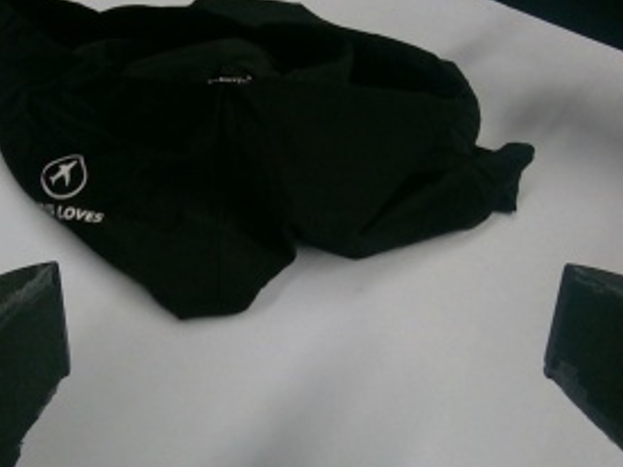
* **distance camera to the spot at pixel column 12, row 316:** 2.6 inches
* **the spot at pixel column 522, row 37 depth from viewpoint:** 19.7 inches
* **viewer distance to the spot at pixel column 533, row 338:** 9.3 inches
